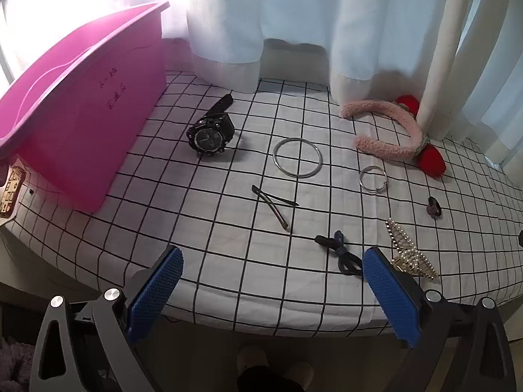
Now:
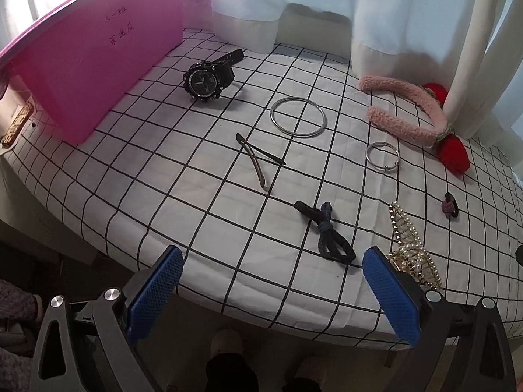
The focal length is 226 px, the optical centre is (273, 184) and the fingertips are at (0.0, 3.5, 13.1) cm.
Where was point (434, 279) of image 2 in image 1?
[430, 271]
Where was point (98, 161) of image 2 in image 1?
[123, 228]
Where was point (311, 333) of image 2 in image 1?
[345, 332]
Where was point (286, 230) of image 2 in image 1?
[311, 260]
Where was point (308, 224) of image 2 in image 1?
[327, 252]
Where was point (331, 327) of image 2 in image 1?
[360, 324]
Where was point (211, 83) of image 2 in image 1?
[215, 138]
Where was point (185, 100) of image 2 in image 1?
[192, 155]
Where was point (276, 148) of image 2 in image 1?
[287, 192]
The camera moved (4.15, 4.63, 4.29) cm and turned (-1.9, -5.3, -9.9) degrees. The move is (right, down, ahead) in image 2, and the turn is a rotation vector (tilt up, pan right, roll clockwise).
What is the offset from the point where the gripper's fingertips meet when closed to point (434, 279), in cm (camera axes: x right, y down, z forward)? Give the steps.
In image 1: (430, 271)
Lens distortion: too large to triangulate
Depth: about 17.5 cm
Right of the camera: about 16.7 cm
Down from the camera: about 9.9 cm
From the fingertips = (right, down, depth) - fingertips = (16.7, 9.9, 17.5) - (0.0, 3.5, 13.1) = (16.7, 6.4, 4.4) cm
If I closed now, would that point be between the fingertips? no
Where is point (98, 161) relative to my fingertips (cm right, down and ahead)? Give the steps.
In image 1: (123, 228)
Lens distortion: too large to triangulate
Depth: about 22.2 cm
Right of the camera: about -22.3 cm
Down from the camera: about -2.9 cm
From the fingertips = (right, down, depth) - fingertips = (-22.3, -2.9, 22.2) - (0.0, 3.5, 13.1) = (-22.3, -6.4, 9.1) cm
If I closed now, would that point be between the fingertips? no
